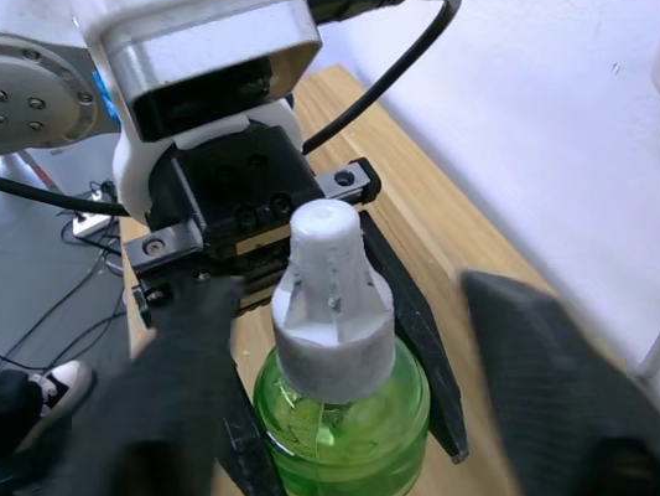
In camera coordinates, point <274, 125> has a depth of 142 mm.
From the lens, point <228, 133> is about 136 mm away.
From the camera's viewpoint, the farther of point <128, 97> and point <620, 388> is point <128, 97>.
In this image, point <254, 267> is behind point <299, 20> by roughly 47 mm.
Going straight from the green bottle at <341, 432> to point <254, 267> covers 53 mm.
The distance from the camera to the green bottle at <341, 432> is 107 mm.
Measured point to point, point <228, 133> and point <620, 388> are 110 mm apart.
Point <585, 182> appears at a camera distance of 326 mm.
